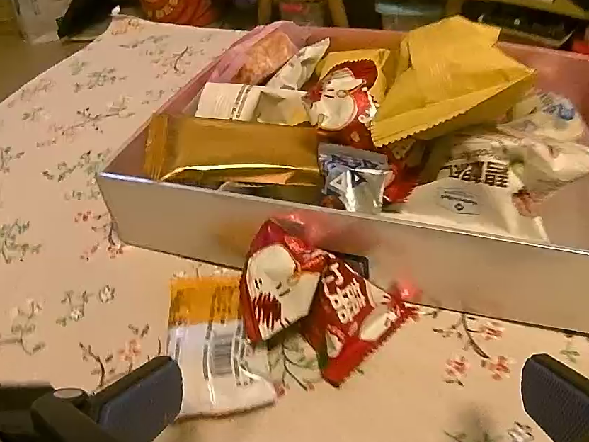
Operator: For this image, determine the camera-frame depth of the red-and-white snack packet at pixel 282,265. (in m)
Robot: Roughly 0.197 m.
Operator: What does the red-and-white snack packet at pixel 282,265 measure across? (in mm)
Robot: Probably around 29 mm.
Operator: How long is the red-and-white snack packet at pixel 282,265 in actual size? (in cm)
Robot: It's about 4.5 cm long.
